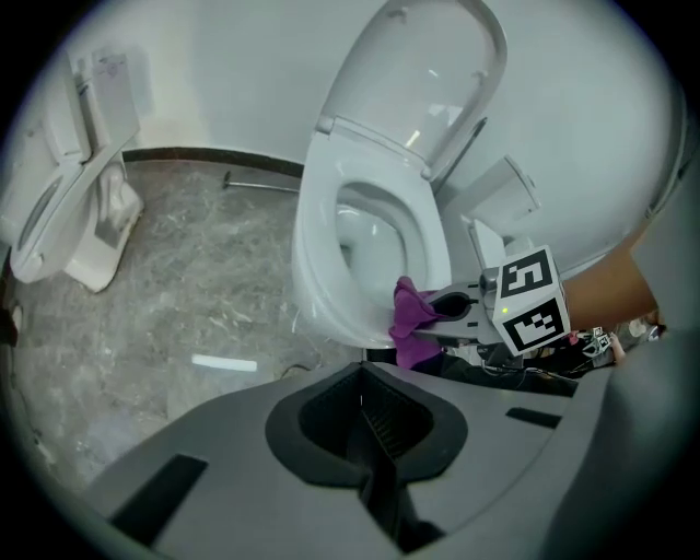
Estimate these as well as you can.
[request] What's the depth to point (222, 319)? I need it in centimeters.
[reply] about 51.5 centimeters
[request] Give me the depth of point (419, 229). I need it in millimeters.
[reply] about 418 millimeters
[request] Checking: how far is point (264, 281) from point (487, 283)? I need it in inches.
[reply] about 27.6 inches
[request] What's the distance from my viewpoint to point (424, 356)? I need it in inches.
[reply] about 9.2 inches
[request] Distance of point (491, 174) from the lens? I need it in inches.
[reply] about 21.3 inches
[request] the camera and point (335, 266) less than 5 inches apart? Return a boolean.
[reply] false
